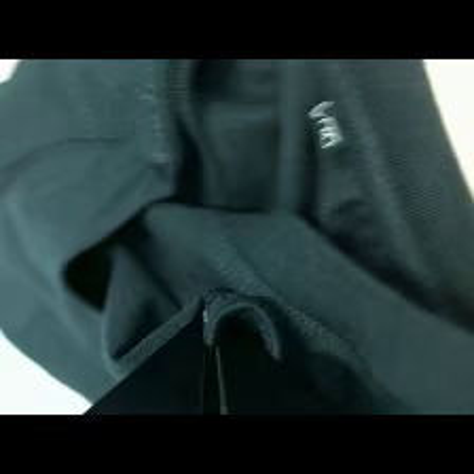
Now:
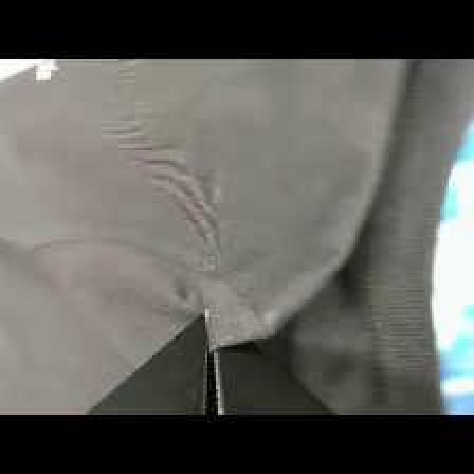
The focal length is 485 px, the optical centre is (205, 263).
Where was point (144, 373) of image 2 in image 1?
on the gripper
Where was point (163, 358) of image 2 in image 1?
on the gripper
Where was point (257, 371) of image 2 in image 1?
on the gripper
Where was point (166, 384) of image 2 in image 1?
on the gripper
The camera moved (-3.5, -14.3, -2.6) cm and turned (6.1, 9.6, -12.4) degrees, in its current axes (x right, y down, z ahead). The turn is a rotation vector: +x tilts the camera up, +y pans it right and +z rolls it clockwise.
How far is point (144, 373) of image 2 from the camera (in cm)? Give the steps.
Match in image 1: it moves with the camera, so can't triangulate
Estimated depth ≈ 14.2 cm
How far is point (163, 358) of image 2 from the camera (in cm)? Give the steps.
Match in image 1: it moves with the camera, so can't triangulate
Estimated depth ≈ 15.1 cm
